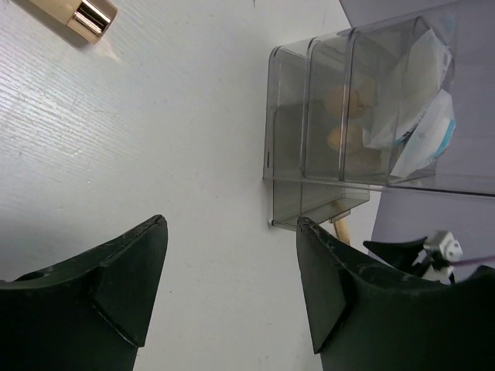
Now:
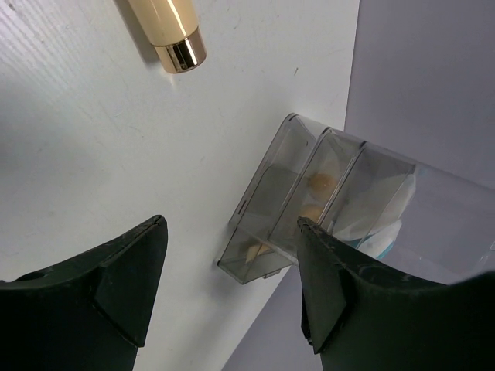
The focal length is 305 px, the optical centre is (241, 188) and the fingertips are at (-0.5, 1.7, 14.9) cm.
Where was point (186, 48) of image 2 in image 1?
[90, 8]
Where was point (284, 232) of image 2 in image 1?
[319, 164]
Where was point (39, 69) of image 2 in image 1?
out of view
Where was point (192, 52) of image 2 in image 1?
[97, 10]
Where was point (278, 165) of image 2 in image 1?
[287, 103]
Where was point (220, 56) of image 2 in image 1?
[153, 15]
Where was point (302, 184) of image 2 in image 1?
[313, 109]
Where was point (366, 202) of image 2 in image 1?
[394, 93]
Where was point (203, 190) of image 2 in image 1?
[212, 152]
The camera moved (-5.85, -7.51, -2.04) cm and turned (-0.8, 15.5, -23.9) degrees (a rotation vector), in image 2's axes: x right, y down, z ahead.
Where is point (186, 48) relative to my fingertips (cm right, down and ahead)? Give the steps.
Match in image 1: (90, 8)
Lens distortion: small
Corrected for the turn = (90, 8) rotated by (0.8, -15.5, 23.9) degrees = (80, -98)
Disparity in y = -98 - 48 = -146 px
Pixels from centre = -98 - 188 = -286 px
Depth = (focal length * move down - pixels from centre * move ahead) / disparity = (305 * (-7.51) - (-286) * (-2.04)) / (-146) = (-2290.55 - 583.44) / (-146) = -2873.99 / (-146) = 19.7 cm
Right of the camera = (x - centre x) * depth / focal length = (186 - 241) * 19.7 / 305 = -3.6 cm
Down from the camera = (y - centre y) * depth / focal length = (48 - 188) * 19.7 / 305 = -9.0 cm
From the fingertips = (right, down, depth) - fingertips = (-3.6, -9.0, 19.7) - (-0.5, 1.7, 14.9) = (-3.1, -10.7, 4.8) cm
Would the fingertips close on that exact spot? no
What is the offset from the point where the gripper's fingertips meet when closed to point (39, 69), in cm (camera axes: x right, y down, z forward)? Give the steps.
Match in image 1: out of view, so can't triangulate
Estimated depth ~ 16.4 cm
Right of the camera ~ -11.1 cm
Down from the camera ~ -6.5 cm
From the fingertips = (right, down, depth) - fingertips = (-11.1, -6.5, 16.4) - (-0.5, 1.7, 14.9) = (-10.6, -8.2, 1.5) cm
Would the fingertips close on that exact spot? no
